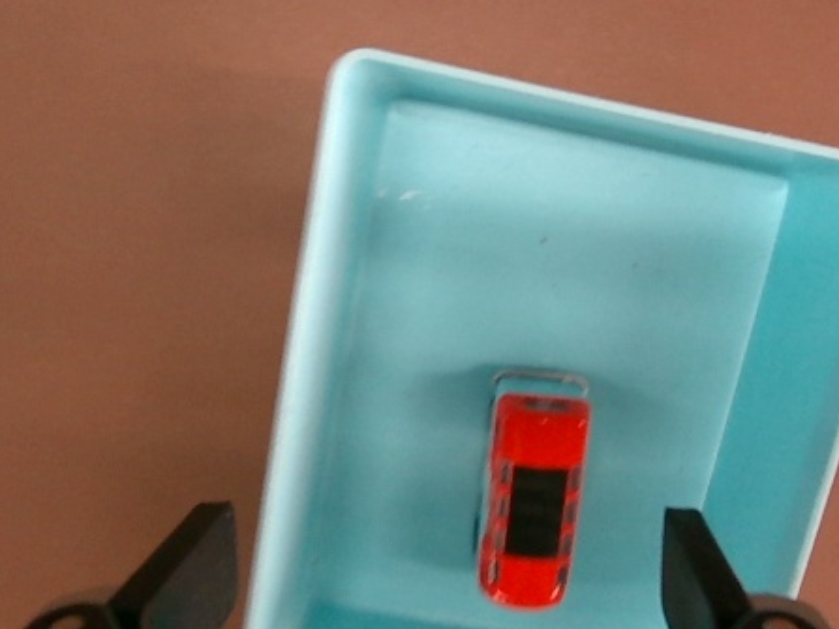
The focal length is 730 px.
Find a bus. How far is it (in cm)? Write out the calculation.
Position in the image: (537, 498)
Opposite edges: (519, 606), (545, 373)
Apparent span = sqrt((545 - 519)^2 + (606 - 373)^2) = 234 px
Real span ≈ 11.9 cm
Depth = focal length * real span / apparent span = 730 * 11.9 / 234 = 37.1 cm
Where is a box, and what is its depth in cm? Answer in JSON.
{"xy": [303, 372], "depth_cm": 32.3}
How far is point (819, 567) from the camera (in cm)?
43.7
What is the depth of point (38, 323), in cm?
39.5
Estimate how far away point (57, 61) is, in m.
0.372
